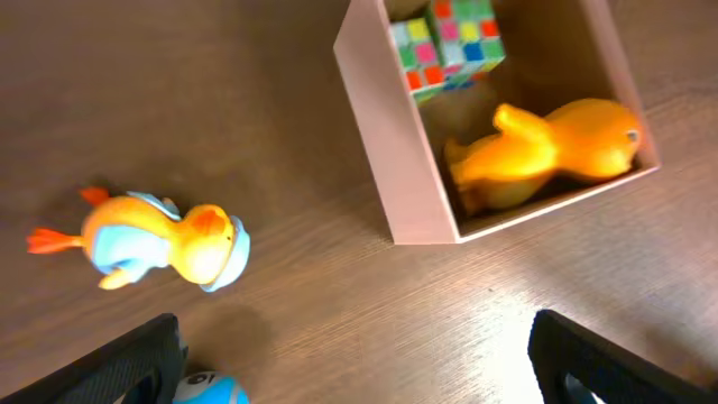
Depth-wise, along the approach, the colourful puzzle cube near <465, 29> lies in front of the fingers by 25.8 cm.
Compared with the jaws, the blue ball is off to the left.
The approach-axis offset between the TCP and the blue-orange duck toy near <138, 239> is 11.9 cm.
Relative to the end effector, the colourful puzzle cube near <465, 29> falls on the right.
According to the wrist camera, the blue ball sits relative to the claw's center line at 13.6 cm down.
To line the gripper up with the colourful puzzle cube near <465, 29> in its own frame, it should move 8.5 cm to the right and 6.9 cm up.
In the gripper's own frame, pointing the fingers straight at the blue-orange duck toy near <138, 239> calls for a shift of 13.6 cm to the left and 4.6 cm down.
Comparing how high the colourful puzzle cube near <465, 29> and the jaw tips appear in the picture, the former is higher.
